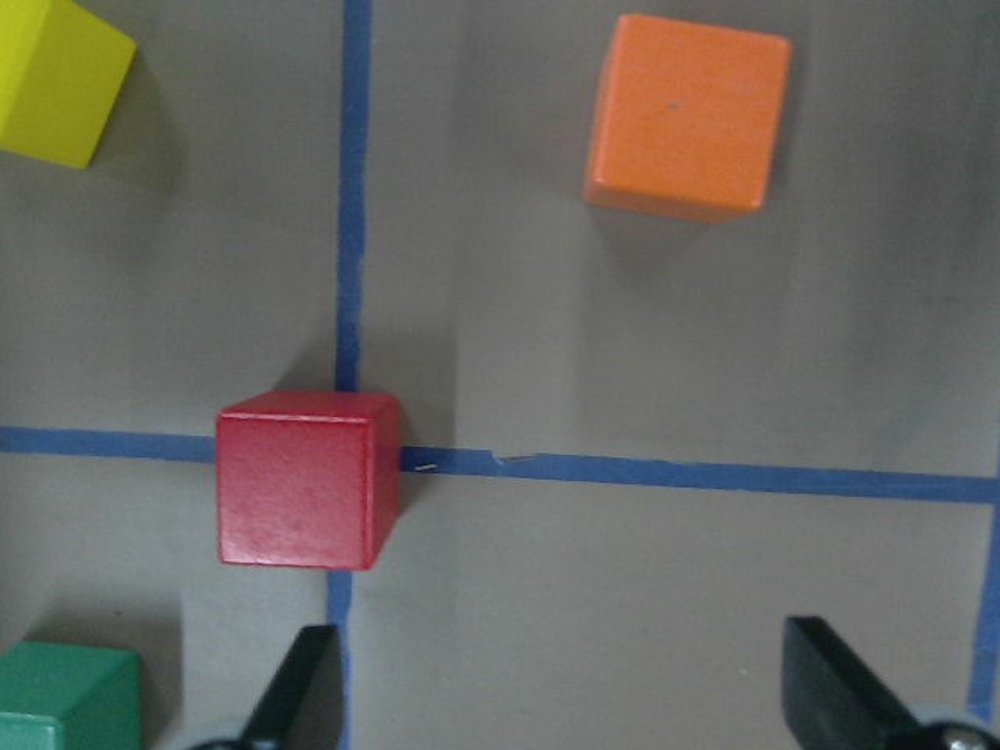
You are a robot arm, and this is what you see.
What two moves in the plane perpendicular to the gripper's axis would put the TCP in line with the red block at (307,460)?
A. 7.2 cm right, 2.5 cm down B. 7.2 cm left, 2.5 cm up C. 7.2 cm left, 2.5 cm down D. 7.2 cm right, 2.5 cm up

B

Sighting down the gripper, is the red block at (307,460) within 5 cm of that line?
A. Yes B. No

B

